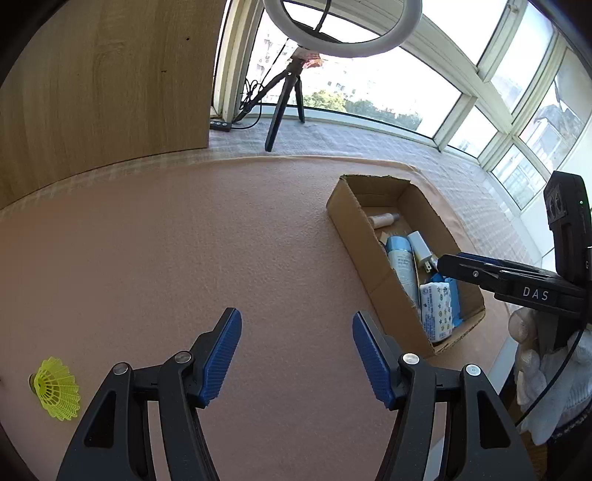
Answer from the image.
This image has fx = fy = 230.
Checking: how far is the spot at (236,68) from my camera right now? 12.7 inches
Checking: how far is the spot at (430,124) from my camera right now? 28.6 inches
Checking: how far is the spot at (214,360) from my camera right now? 2.9 inches
Checking: how far is the spot at (254,417) from my camera right now? 6.7 inches
Checking: how far is the spot at (110,278) from my camera right now? 7.6 inches
Checking: how far is the spot at (447,158) from my camera right now? 31.1 inches
I'd like the distance from the camera to the spot at (252,75). 14.6 inches
dist the spot at (430,124) to the spot at (254,417)? 42.1 inches
